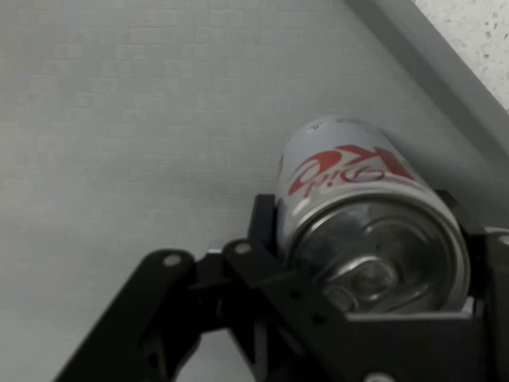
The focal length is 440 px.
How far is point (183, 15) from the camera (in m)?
0.225
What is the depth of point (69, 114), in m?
0.247
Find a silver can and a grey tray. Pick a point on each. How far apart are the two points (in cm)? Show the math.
Silver can: at (369, 235), depth: about 12.9 cm
Grey tray: at (134, 73), depth: about 23.6 cm
Difference across the image: about 12.3 cm
Depth difference = 23.6 - 12.9 = 10.7 cm
Straight-line distance = sqrt(difference across the image^2 + depth difference^2) = sqrt(12.3^2 + 10.7^2) = 16.3 cm
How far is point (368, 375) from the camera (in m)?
0.072
